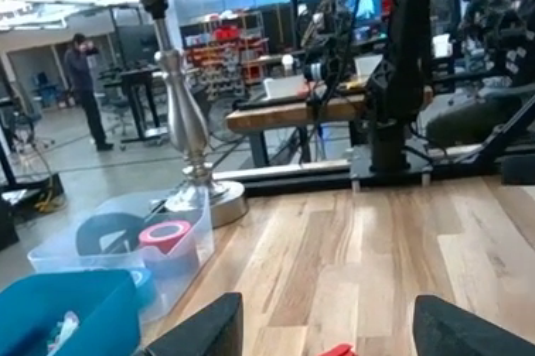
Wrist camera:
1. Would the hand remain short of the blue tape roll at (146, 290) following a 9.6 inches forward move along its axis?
yes
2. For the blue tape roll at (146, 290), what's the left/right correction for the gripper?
15.6 centimeters left or so.
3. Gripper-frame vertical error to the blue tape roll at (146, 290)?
The gripper should go 14.5 centimeters down.
